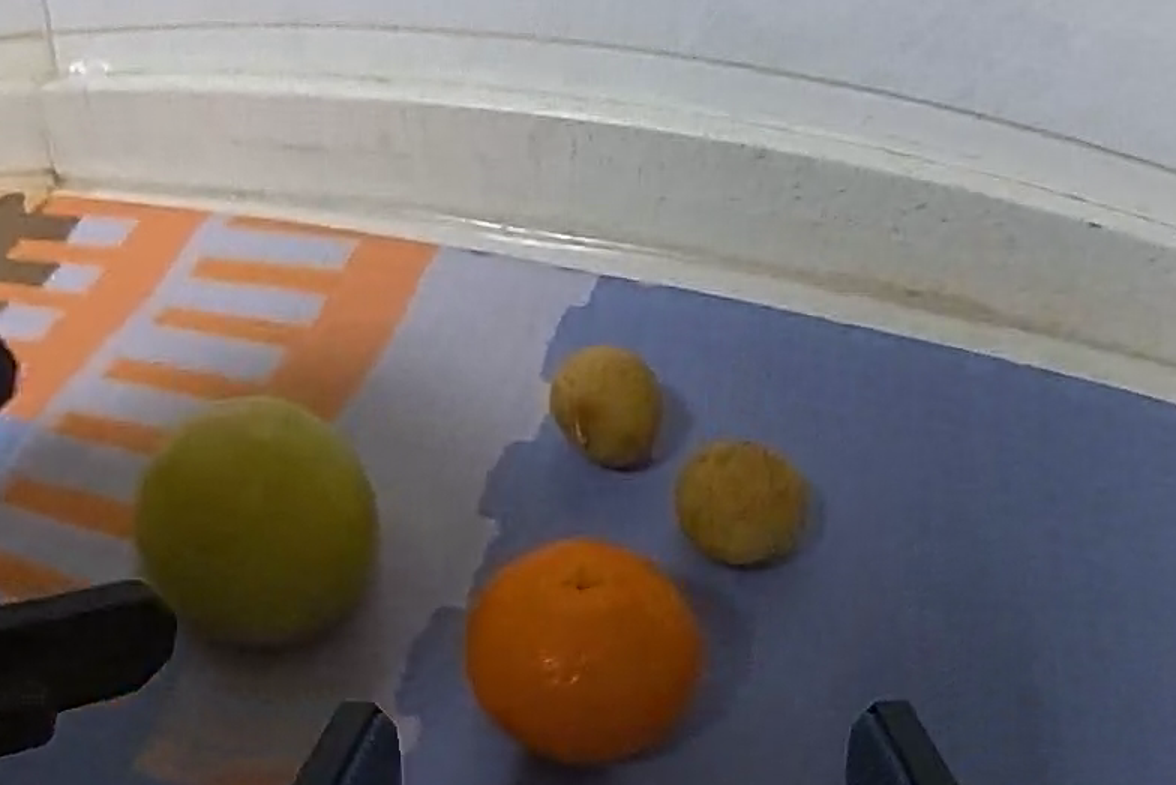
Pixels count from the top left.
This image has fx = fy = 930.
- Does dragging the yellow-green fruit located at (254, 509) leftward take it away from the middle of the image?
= yes
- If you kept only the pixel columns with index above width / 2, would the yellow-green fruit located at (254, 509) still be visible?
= no
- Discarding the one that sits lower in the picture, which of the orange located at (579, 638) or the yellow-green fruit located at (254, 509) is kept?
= the yellow-green fruit
